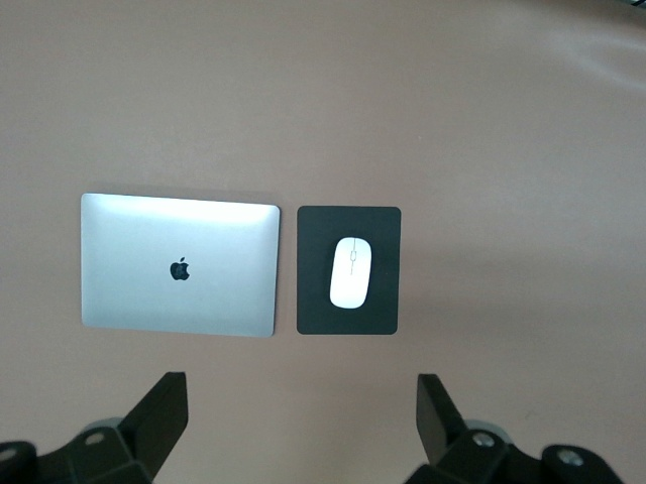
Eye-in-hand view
From the tips of the fingers, how far is it to the mouse? Roughly is fine. Reply in plain English.

About 44 centimetres.

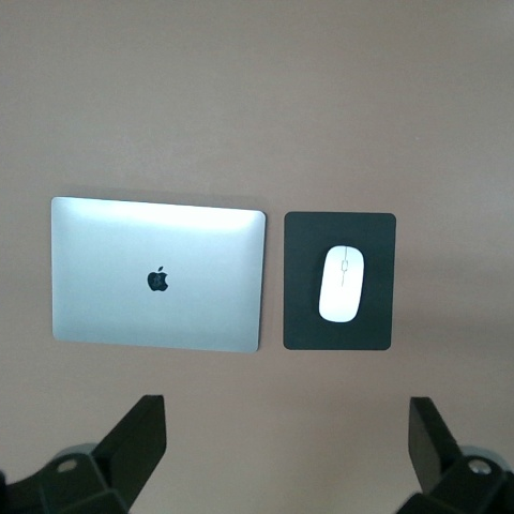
From the tips of the fingers, how far is it to the mouse? Roughly is fine. Reply in plain English.

About 44 centimetres.

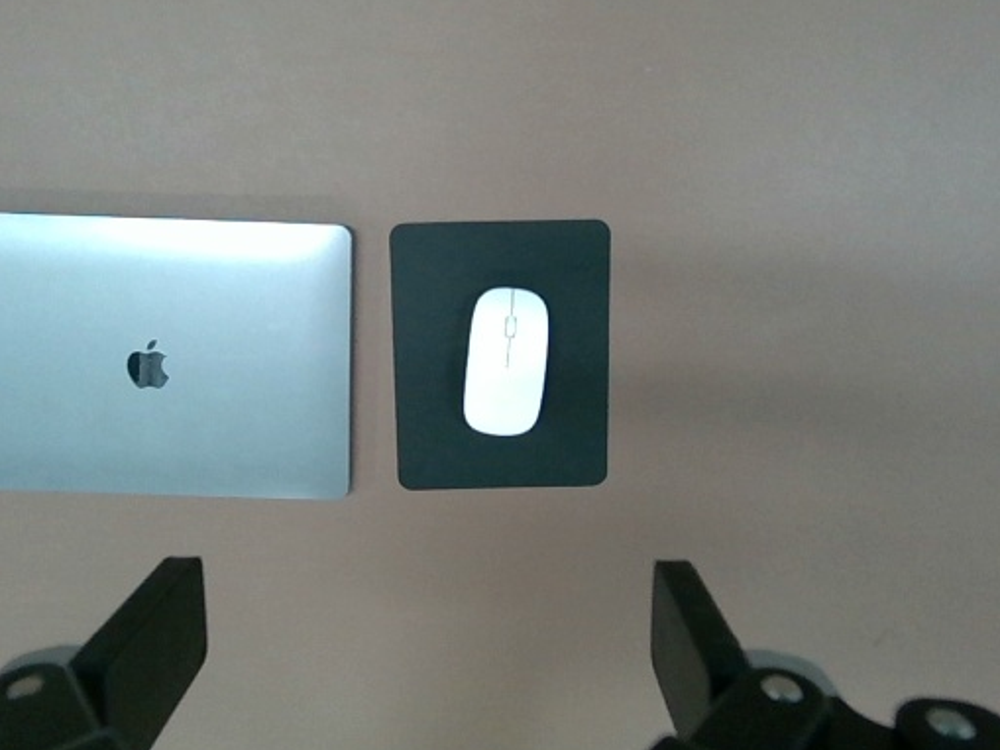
From the tips of the fingers, how far is it to the white mouse? Roughly is fine. Reply in plain English.

About 40 centimetres.

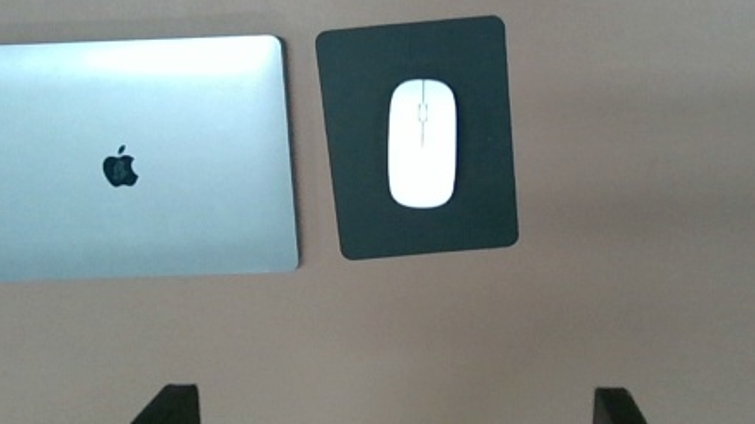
From the tips of the fingers, how far is it to the mouse? Roughly is fine. Reply in plain English.

About 42 centimetres.

